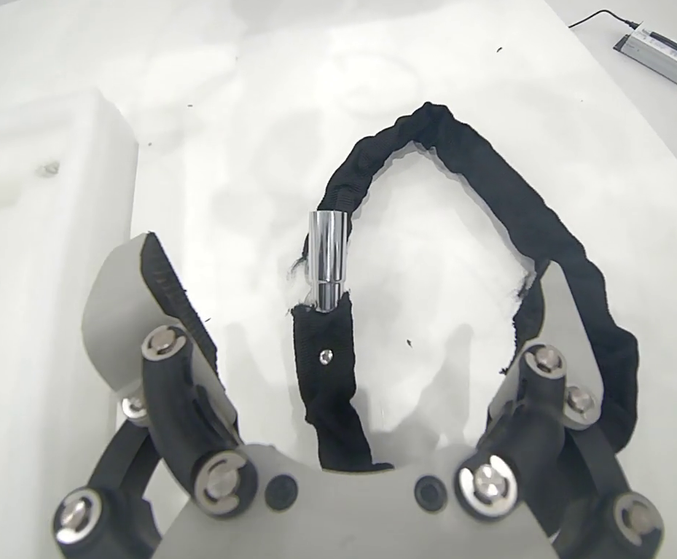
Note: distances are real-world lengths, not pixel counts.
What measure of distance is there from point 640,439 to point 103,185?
0.32 meters

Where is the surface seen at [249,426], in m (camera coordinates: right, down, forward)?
(-0.044, 0.072, 0.180)

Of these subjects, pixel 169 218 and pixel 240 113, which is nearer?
pixel 169 218

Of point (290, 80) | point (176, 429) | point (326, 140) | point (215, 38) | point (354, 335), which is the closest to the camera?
point (176, 429)

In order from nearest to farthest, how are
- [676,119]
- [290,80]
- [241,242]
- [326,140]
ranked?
[241,242] < [326,140] < [290,80] < [676,119]

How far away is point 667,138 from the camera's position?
95.5 centimetres

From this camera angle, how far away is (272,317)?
0.656 ft

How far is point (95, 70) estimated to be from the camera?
289 millimetres

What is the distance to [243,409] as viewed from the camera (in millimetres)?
183

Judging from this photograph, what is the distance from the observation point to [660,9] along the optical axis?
1183mm

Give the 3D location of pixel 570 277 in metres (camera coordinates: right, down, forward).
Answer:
(0.119, -0.001, 0.171)

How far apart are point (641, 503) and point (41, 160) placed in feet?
1.00

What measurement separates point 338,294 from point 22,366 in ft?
0.46

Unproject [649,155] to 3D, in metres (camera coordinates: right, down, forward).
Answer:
(0.226, -0.089, 0.224)

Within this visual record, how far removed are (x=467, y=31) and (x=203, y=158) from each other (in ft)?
0.83

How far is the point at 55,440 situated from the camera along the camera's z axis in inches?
5.79

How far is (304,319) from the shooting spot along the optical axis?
17.6 centimetres

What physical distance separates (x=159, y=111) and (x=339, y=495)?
0.30 metres

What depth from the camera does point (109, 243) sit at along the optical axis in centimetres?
20.4

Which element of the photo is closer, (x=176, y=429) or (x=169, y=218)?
(x=176, y=429)

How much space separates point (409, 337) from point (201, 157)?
0.19 m

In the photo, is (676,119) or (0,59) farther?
(676,119)

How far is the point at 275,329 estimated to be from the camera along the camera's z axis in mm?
198
